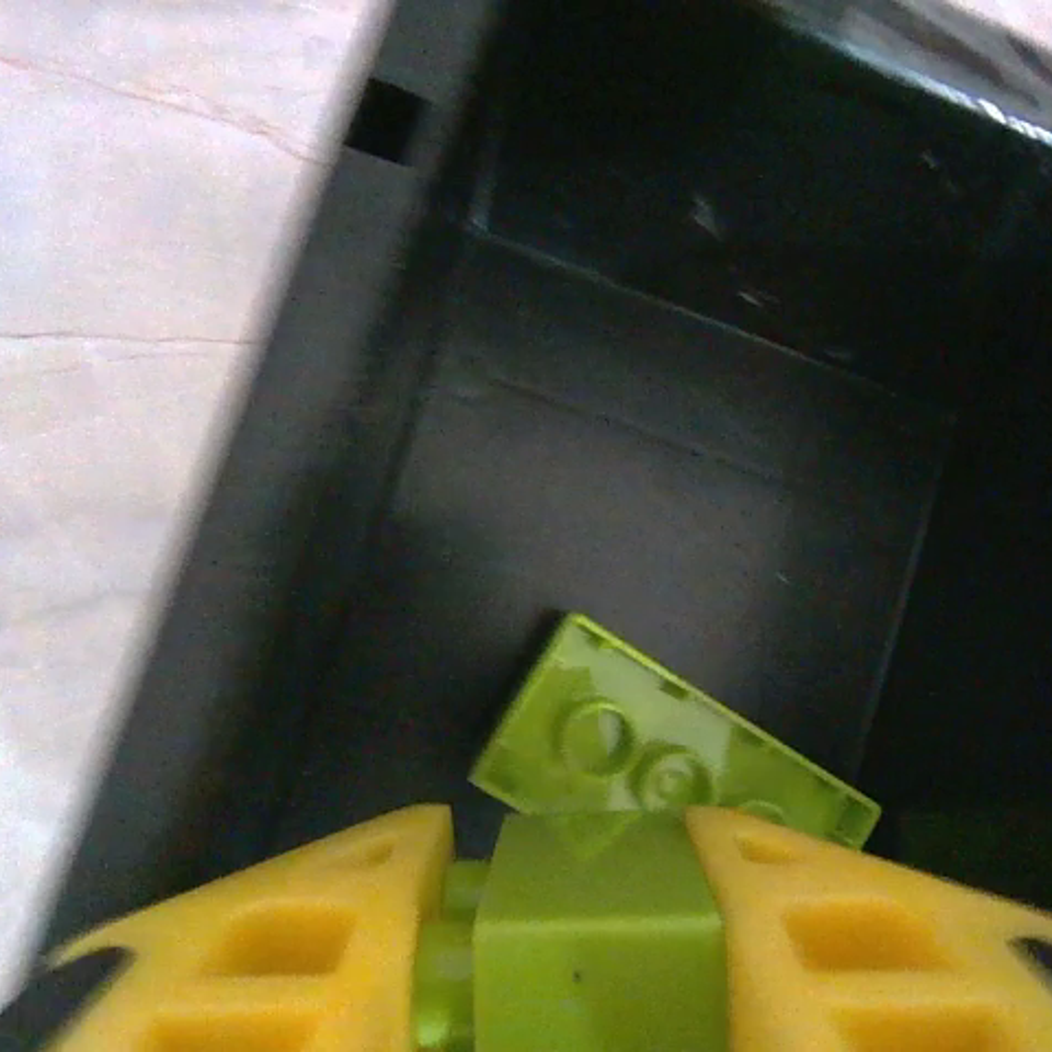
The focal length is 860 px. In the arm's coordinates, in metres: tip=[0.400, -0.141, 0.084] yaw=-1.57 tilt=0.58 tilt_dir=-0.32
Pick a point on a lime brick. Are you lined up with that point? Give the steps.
Lime brick: pixel (597, 943)
Going straight down, the gripper lands at: (566, 854)
Offset right in the image ≈ -0.004 m
Offset up in the image ≈ 0.002 m
Image right, in the arm's axes = (cos(yaw), sin(yaw)) = (cos(-1.57), sin(-1.57)) = (0.001, -1.000)
Image up, in the arm's axes = (-sin(yaw), cos(yaw)) = (1.000, 0.001)
Move = offset right × image right + offset up × image up = -0.004 × (0.001, -1.000) + 0.002 × (1.000, 0.001) = (0.002, 0.004) m
Target = tip + move = (0.400, -0.141) + (0.002, 0.004) = (0.402, -0.137) m
Distance to move = √(0.002² + 0.004²) = 0.004 m
Lined up (within 0.02 m)? 0.004 < 0.02, so yes
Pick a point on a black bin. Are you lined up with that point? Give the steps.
Black bin: pixel (310, 507)
Going straight down, the gripper lands at: (566, 854)
Offset right in the image ≈ -0.026 m
Offset up in the image ≈ 0.036 m
Image right, in the arm's axes = (cos(yaw), sin(yaw)) = (cos(-1.57), sin(-1.57)) = (0.001, -1.000)
Image up, in the arm's axes = (-sin(yaw), cos(yaw)) = (1.000, 0.001)
Move = offset right × image right + offset up × image up = -0.026 × (0.001, -1.000) + 0.036 × (1.000, 0.001) = (0.036, 0.026) m
Target = tip + move = (0.400, -0.141) + (0.036, 0.026) = (0.436, -0.115) m
Distance to move = √(0.036² + 0.026²) = 0.044 m
Lined up (within 0.02 m)? 0.044 ≥ 0.02, so no
